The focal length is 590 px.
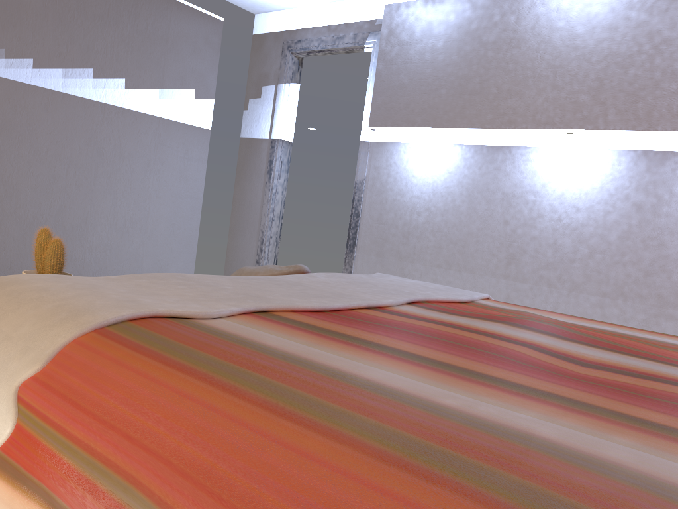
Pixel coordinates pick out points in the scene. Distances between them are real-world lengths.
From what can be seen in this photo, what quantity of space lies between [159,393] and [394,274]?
3382 millimetres

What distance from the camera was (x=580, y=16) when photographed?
3.21 meters

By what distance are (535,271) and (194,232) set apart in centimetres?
280

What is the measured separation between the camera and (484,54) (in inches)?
140

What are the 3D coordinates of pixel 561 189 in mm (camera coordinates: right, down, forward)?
(1310, -384, 3462)

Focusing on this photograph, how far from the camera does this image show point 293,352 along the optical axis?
1014mm

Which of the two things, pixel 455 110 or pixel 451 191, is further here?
pixel 451 191

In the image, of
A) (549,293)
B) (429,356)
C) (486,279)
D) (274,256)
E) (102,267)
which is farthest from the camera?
(274,256)

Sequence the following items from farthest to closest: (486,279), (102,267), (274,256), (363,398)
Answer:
(274,256) > (102,267) > (486,279) > (363,398)

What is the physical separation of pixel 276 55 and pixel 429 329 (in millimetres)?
4088

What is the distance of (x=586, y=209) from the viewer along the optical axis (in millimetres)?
3370

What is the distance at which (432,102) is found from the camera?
3758 millimetres

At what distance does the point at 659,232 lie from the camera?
3.13 meters

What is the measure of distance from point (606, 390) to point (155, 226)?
411 centimetres

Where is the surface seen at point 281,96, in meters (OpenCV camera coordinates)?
(-0.48, -1.31, 4.89)

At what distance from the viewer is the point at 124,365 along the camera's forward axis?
2.99ft

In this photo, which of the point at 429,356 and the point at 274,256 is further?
the point at 274,256

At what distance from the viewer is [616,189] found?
328cm

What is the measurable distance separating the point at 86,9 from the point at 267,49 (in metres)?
1.52

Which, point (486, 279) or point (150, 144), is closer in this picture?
point (486, 279)

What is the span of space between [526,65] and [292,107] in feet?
7.03

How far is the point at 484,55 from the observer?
140 inches

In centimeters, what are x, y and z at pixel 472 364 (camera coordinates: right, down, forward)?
(25, 20, 108)
